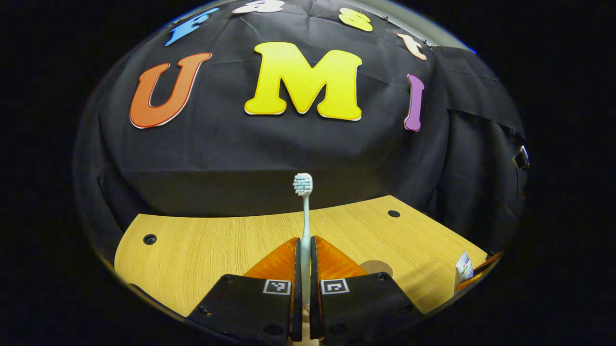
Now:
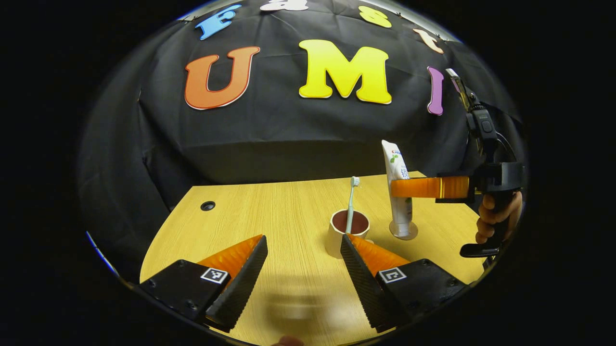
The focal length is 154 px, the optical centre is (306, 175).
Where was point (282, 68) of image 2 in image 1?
[230, 78]
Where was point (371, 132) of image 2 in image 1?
[333, 157]
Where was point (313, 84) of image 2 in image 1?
[262, 97]
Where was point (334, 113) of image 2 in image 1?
[287, 134]
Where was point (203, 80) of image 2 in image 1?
[148, 93]
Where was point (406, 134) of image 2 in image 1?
[377, 157]
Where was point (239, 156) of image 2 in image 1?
[177, 186]
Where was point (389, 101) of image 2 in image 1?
[358, 116]
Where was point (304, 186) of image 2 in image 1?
[251, 224]
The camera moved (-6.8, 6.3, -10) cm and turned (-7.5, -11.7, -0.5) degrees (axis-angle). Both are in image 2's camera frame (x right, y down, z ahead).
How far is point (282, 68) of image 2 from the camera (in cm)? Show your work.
Same point in image 1: (230, 78)
Lens distortion: too large to triangulate
Depth by eye ≈ 40.4 cm
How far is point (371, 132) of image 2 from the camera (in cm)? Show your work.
Same point in image 1: (333, 157)
Lens distortion: too large to triangulate
Depth by eye ≈ 55.1 cm
